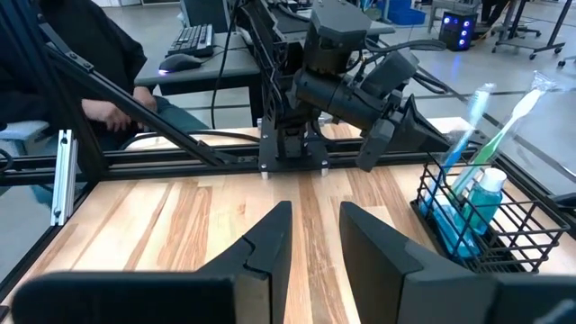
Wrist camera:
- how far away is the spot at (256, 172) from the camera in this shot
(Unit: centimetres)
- Approximately 53.6 centimetres.
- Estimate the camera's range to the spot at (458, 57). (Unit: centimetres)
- Depth: 404.5 centimetres.
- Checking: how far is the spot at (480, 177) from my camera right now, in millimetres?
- Maybe 364 millimetres.
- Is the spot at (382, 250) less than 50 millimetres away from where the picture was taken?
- no
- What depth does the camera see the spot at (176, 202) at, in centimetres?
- Looks like 47.9 centimetres.
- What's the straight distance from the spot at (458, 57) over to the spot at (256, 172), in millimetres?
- I get 4532 millimetres.
